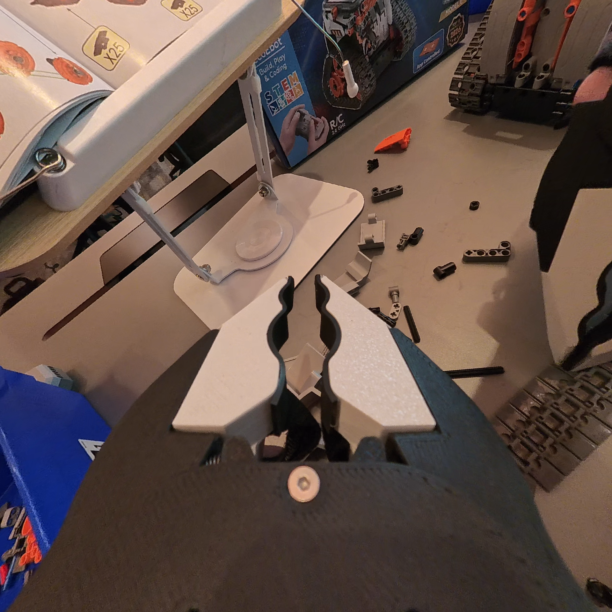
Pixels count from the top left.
Please tell me the depth of the blue box at (298, 99) as seen from the camera. (Unit: cm) Close to 31.9 centimeters.
I want the one farther from the camera, the tracked model at (513, 83) or the spot at (584, 438). The tracked model at (513, 83) sits farther back.
At what distance from the camera does the spot at (575, 290) appear? (Unit: cm) That's 12.8 centimeters.
what's the real distance the spot at (542, 306) to the tracked model at (513, 83)
(Unit: cm) Somewhere around 23.2 centimeters.
Work out how far the spot at (101, 210) is from the blue box at (298, 99). (Unit: cm) My estimate is 28.5 centimeters.
Kindly provide the distance between the spot at (584, 438) and the spot at (260, 450). (Unit: cm) The distance is about 18.8 centimeters.
